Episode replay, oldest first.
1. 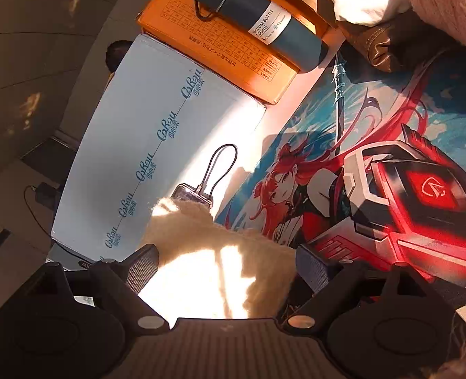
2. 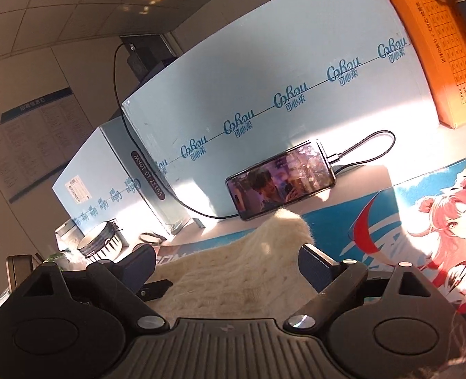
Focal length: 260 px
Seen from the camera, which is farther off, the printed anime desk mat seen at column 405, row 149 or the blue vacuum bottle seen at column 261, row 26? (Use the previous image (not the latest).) The blue vacuum bottle
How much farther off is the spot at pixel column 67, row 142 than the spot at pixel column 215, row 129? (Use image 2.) ~166.9 cm
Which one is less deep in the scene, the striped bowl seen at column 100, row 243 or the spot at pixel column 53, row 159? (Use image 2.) The striped bowl seen at column 100, row 243
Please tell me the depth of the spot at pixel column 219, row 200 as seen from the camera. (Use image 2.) ~44.4 cm
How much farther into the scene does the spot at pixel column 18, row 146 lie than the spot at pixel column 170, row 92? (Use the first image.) ~214.5 cm
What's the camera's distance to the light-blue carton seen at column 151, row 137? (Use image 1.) ~43.9 cm
